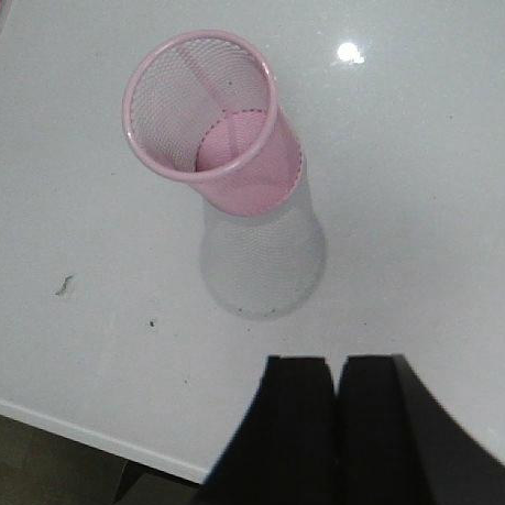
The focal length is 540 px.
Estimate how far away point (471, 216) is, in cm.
36.7
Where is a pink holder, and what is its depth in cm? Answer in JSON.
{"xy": [205, 123], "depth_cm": 38.5}
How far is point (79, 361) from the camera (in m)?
0.391
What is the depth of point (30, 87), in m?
0.440
